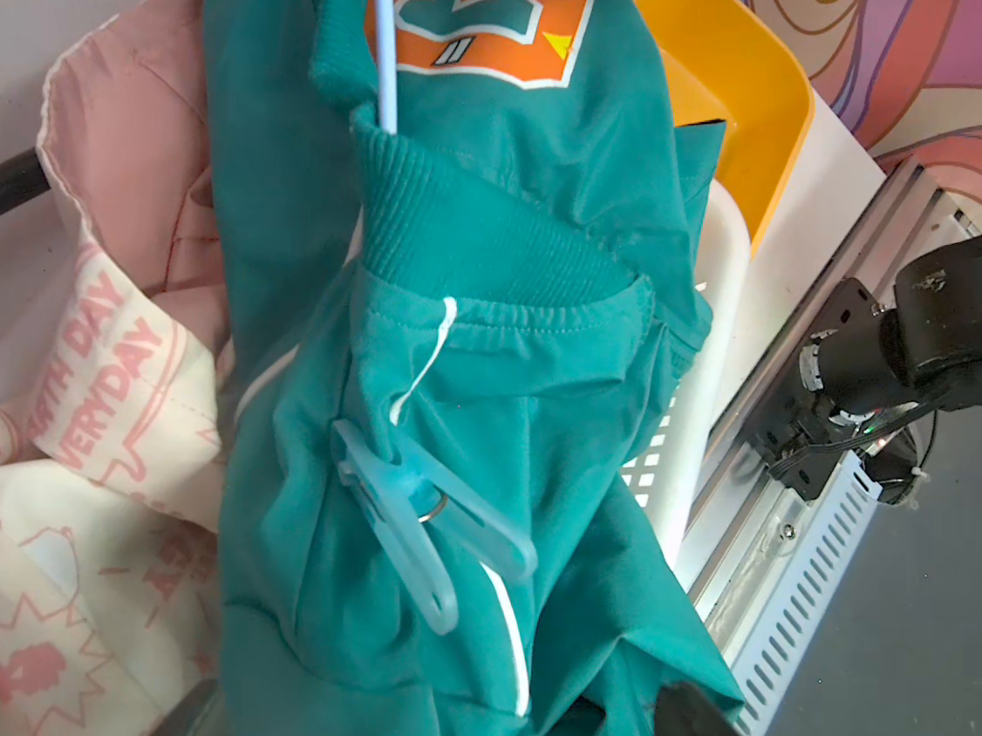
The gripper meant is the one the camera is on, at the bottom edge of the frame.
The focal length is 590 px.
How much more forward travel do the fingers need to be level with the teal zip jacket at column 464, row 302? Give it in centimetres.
7.3

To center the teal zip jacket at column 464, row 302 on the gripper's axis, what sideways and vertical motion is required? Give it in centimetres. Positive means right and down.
0.7, -4.0

